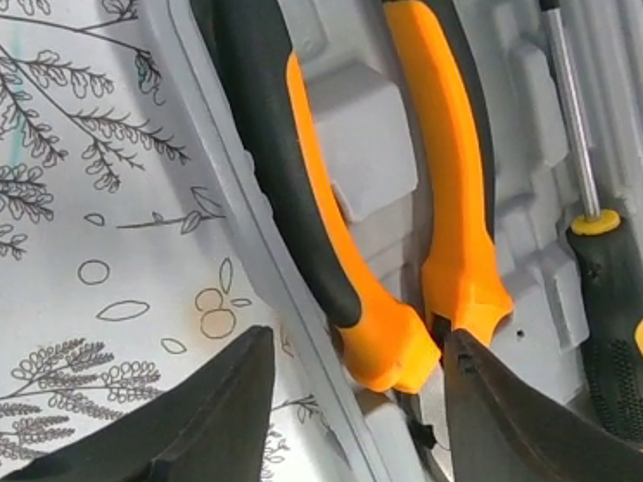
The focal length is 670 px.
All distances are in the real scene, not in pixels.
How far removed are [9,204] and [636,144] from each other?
173mm

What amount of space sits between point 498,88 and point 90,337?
0.122 meters

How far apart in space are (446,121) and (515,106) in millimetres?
35

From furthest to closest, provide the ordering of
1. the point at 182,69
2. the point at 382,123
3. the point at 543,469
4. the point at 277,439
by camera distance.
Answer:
the point at 277,439 → the point at 382,123 → the point at 182,69 → the point at 543,469

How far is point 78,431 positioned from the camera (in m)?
0.155

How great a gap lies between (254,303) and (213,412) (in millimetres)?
75

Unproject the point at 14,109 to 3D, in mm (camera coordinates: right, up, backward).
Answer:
(-62, 26, -141)

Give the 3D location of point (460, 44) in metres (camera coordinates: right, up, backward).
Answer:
(0.033, 0.047, -0.160)

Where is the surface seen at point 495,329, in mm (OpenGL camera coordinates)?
(49, -25, -186)

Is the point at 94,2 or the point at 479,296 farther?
the point at 479,296

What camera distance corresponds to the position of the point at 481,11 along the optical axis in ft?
0.598

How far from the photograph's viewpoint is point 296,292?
0.495ft

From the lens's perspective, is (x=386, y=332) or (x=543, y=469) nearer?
(x=543, y=469)

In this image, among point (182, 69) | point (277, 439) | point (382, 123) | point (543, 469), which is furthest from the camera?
point (277, 439)

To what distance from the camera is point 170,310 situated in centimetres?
16.2

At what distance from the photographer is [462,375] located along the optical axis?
12.2 cm

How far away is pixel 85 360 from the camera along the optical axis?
15.4 cm

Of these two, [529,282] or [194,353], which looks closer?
[194,353]

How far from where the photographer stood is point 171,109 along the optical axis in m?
0.155

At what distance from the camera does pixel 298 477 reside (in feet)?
0.606

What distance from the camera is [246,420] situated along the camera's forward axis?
120mm

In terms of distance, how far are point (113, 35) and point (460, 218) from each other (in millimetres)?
91

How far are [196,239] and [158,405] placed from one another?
6.6 cm
